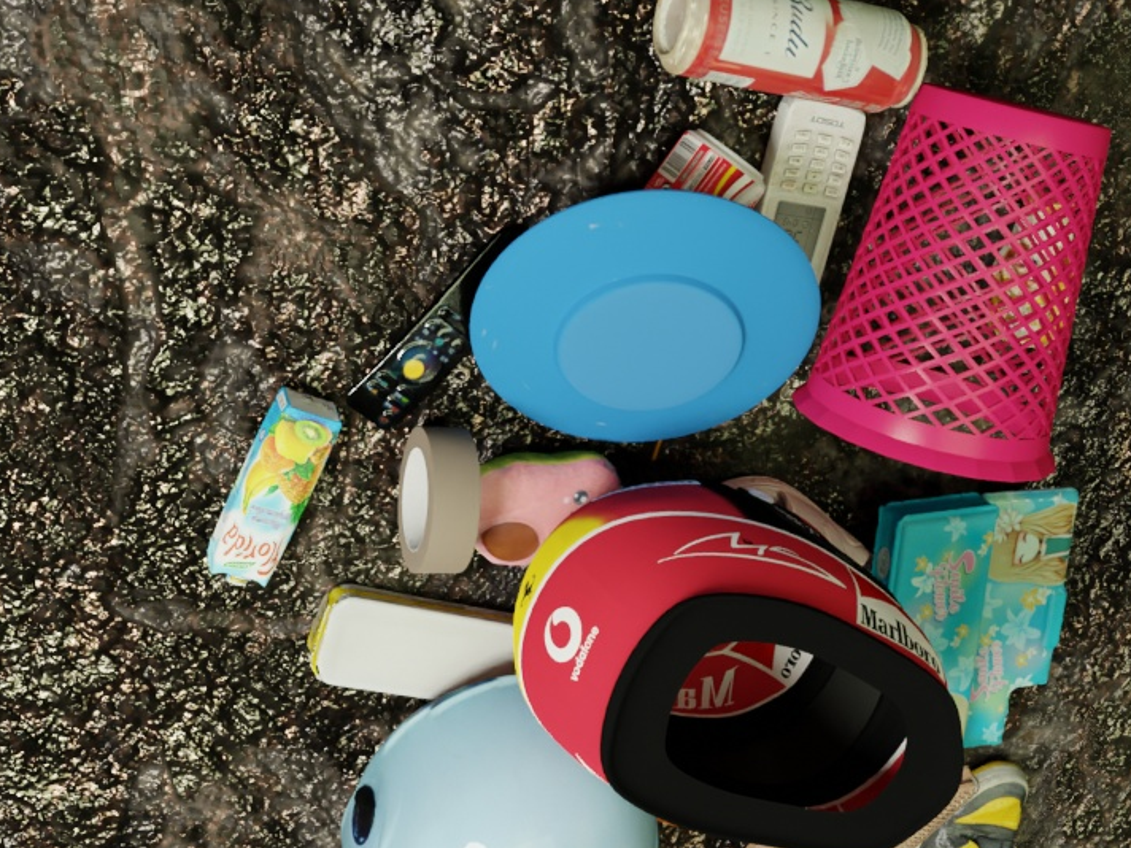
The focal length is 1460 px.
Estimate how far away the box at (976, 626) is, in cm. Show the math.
Edge pixels: (975, 493), (975, 747)
True size ≈ 19.5 cm
Apparent size = 747 - 493 = 254 px
Depth = focal length * true size / apparent size = 1460 * 19.5 / 254 = 112.1 cm
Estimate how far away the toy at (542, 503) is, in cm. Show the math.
Edge pixels: (480, 486), (619, 486)
True size ≈ 9.4 cm
Apparent size = 619 - 480 = 139 px
Depth = focal length * true size / apparent size = 1460 * 9.4 / 139 = 98.7 cm
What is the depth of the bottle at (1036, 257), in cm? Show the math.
Edge pixels: (1034, 202), (1028, 346)
True size ≈ 10.5 cm
Apparent size = sqrt((1034 - 1028)^2 + (346 - 202)^2) = 144 px
Depth = focal length * true size / apparent size = 1460 * 10.5 / 144 = 106.5 cm
